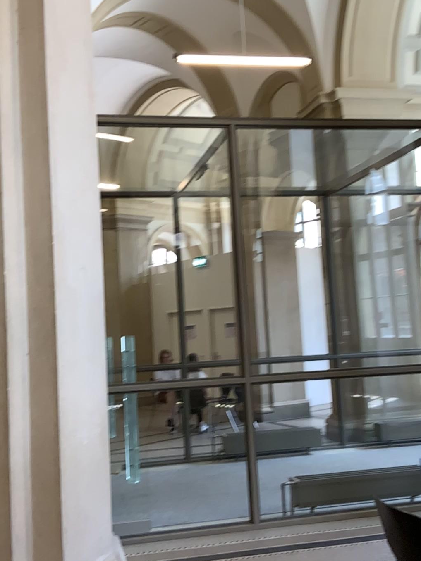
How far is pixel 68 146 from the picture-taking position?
148 inches

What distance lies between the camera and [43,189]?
11.8 ft

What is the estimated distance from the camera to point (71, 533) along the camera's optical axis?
343 cm

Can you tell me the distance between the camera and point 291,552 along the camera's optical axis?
14.5ft

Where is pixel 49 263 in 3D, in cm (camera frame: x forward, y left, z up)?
(360, 88, 9)

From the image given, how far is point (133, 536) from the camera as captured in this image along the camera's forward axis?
4.79 meters

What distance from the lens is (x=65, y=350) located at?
11.8 ft

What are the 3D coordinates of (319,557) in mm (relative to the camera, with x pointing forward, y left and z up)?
(4281, -702, -1786)

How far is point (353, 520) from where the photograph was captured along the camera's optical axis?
4951 millimetres

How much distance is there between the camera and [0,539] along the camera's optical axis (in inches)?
128

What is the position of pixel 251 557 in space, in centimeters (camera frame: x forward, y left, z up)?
(433, -27, -181)

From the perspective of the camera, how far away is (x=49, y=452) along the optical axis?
347cm
